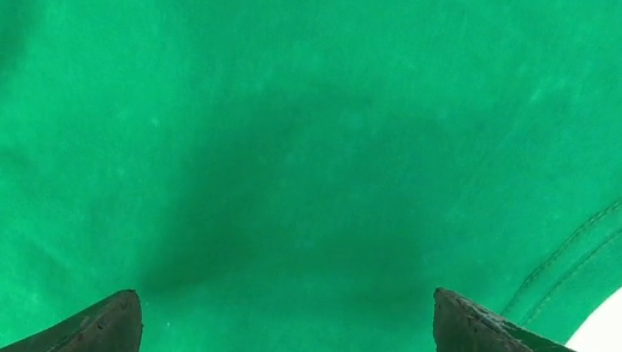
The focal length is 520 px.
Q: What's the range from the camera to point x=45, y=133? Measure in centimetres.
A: 15.3 centimetres
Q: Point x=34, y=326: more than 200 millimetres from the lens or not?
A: nope
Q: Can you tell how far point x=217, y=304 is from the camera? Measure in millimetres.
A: 155 millimetres
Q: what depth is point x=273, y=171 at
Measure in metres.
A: 0.145 metres
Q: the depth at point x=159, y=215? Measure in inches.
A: 5.8 inches
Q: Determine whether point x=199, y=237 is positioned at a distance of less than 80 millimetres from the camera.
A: nope
